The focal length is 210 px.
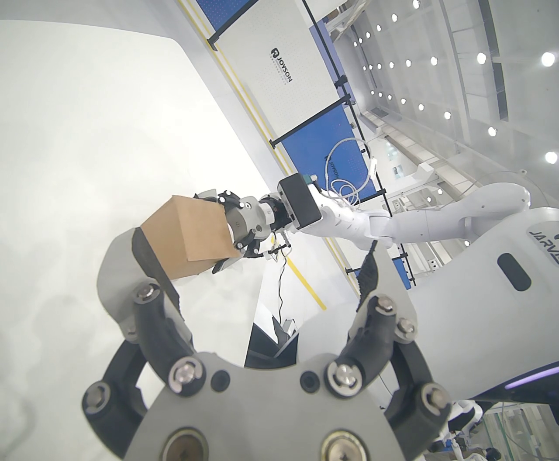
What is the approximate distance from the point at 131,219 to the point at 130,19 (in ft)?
7.010

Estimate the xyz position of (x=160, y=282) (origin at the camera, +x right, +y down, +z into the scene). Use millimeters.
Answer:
(-43, 19, 83)

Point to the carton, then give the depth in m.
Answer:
[188,238], 0.220 m

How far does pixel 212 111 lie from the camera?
0.599m

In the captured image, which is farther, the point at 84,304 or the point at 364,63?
the point at 364,63

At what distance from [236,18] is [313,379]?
3.291 meters

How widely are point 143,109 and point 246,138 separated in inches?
89.44

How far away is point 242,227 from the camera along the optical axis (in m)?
0.311

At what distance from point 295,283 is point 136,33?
6.588 ft

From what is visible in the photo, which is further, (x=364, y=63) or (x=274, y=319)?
(x=364, y=63)

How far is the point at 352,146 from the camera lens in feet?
9.260

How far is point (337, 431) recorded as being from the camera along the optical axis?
4.7cm

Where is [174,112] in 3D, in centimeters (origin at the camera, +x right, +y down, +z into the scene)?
(-20.2, -26.6, 44.6)

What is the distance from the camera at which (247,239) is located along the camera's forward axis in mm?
298

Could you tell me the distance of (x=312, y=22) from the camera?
2159 mm

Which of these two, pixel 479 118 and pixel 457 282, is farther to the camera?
pixel 479 118

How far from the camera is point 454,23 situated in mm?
3104

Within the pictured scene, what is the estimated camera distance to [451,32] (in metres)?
3.267
